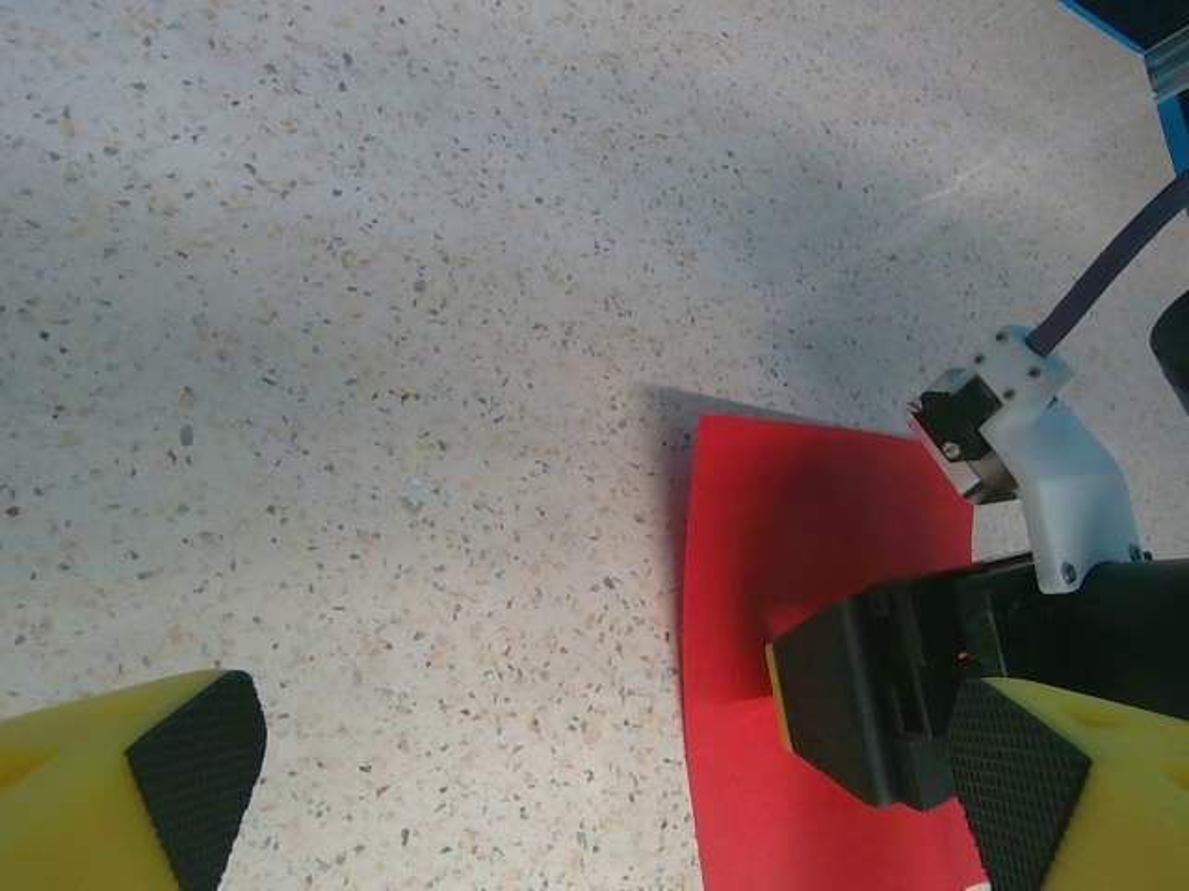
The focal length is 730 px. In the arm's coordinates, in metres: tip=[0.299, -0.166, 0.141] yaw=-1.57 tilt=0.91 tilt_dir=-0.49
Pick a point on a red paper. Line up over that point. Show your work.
Red paper: pixel (807, 511)
Going straight down, the gripper lands at: (364, 686)
Offset right in the picture ~ 0.172 m
Offset up in the picture ~ 0.067 m
Picture right, in the arm's axes = (cos(yaw), sin(yaw)) = (cos(-1.57), sin(-1.57)) = (0.001, -1.000)
Picture up, in the arm's axes = (-sin(yaw), cos(yaw)) = (1.000, 0.001)
Move = offset right * picture right + offset up * picture up = 0.172 * (0.001, -1.000) + 0.067 * (1.000, 0.001) = (0.067, -0.172) m
Goal = tip + move = (0.299, -0.166) + (0.067, -0.172) = (0.366, -0.338) m
Length of the move = sqrt(0.067**2 + (-0.172)**2) = 0.185 m
Lined up already (within 0.02 m)? 0.185 >= 0.02, so no
